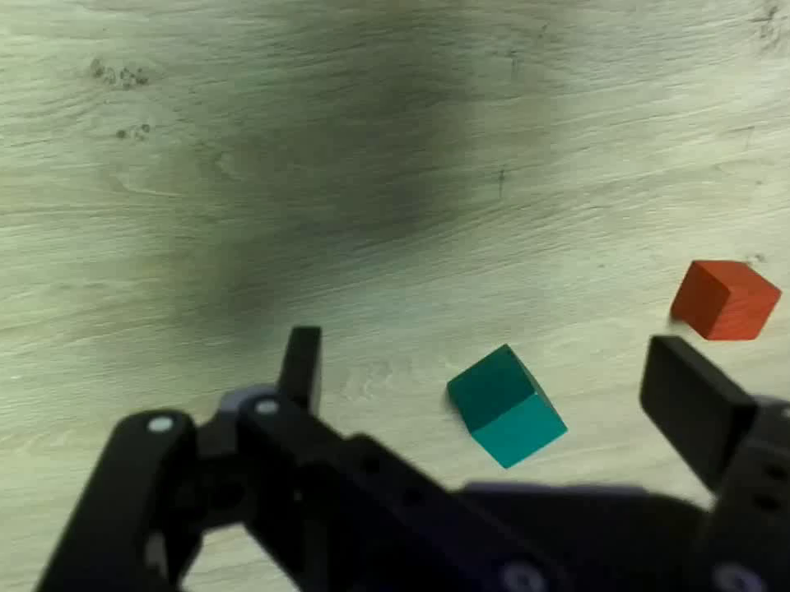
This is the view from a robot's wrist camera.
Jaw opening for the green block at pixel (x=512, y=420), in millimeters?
Approximately 53 mm
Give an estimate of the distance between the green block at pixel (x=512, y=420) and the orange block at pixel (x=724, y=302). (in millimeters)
Approximately 152 mm
